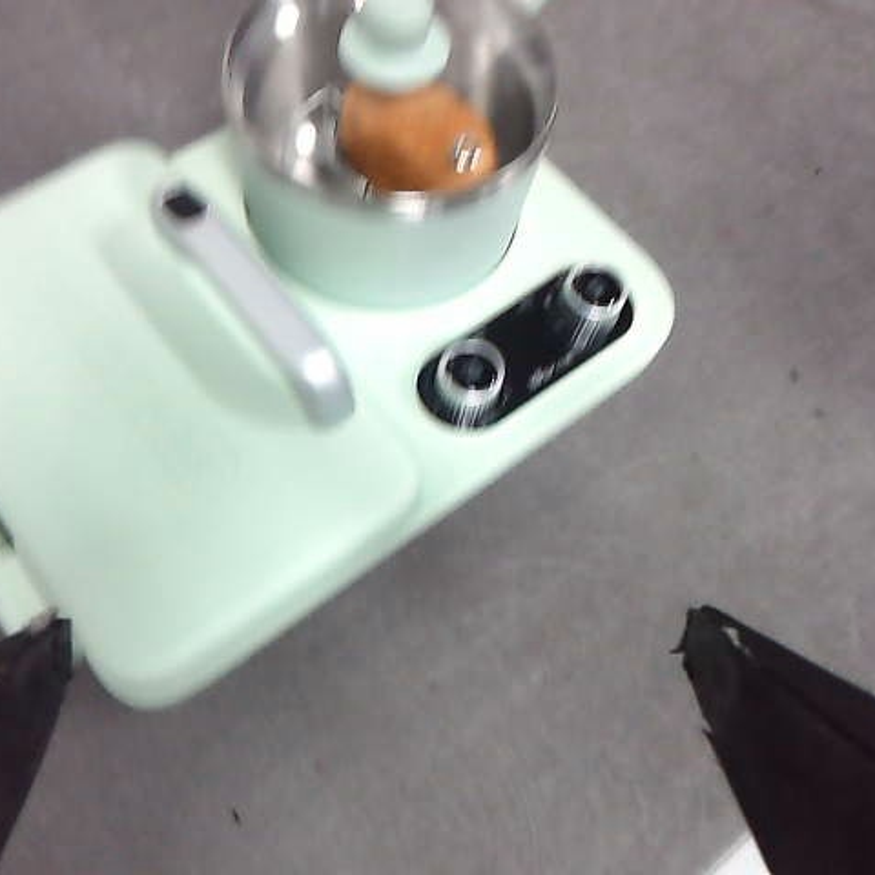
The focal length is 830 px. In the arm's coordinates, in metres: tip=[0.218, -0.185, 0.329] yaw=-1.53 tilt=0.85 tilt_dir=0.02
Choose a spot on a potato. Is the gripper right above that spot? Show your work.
Potato: pixel (412, 137)
Going straight down, the gripper lands at: (376, 806)
Offset right in the picture: about 0.018 m
Offset up in the picture: about 0.271 m
Picture right, in the arm's axes = (cos(yaw), sin(yaw)) = (cos(-1.53), sin(-1.53)) = (0.041, -0.999)
Picture up, in the arm's axes = (-sin(yaw), cos(yaw)) = (0.999, 0.041)
Move = offset right * picture right + offset up * picture up = 0.018 * (0.041, -0.999) + 0.271 * (0.999, 0.041) = (0.271, -0.007) m
Goal = tip + move = (0.218, -0.185) + (0.271, -0.007) = (0.489, -0.192) m
Length of the move = sqrt(0.271^2 + (-0.007)^2) = 0.271 m
Lined up (within 0.02 m)? 0.271 >= 0.02, so no
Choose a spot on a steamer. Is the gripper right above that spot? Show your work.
Steamer: pixel (376, 256)
Going straight down, the gripper lands at: (376, 806)
Offset right in the picture: about 0.001 m
Offset up in the picture: about 0.228 m
Picture right, in the arm's axes = (cos(yaw), sin(yaw)) = (cos(-1.53), sin(-1.53)) = (0.041, -0.999)
Picture up, in the arm's axes = (-sin(yaw), cos(yaw)) = (0.999, 0.041)
Move = offset right * picture right + offset up * picture up = 0.001 * (0.041, -0.999) + 0.228 * (0.999, 0.041) = (0.228, 0.008) m
Goal = tip + move = (0.218, -0.185) + (0.228, 0.008) = (0.446, -0.177) m
Length of the move = sqrt(0.228^2 + 0.008^2) = 0.228 m
Lined up (within 0.02 m)? 0.228 >= 0.02, so no
